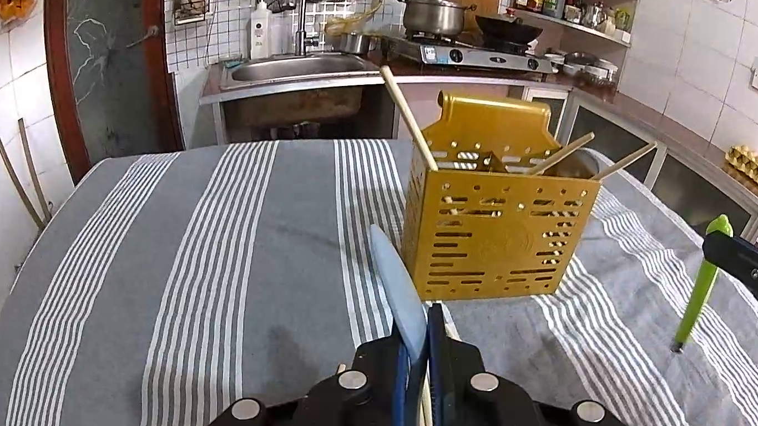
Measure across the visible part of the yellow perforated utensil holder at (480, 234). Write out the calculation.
Actual size: about 17.8 cm
Opposite edges: (493, 297), (512, 99)
Apparent size = sqrt((512 - 493)^2 + (297 - 99)^2) = 199 px
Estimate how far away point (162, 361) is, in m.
0.199
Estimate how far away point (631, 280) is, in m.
0.340
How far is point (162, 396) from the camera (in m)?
0.178
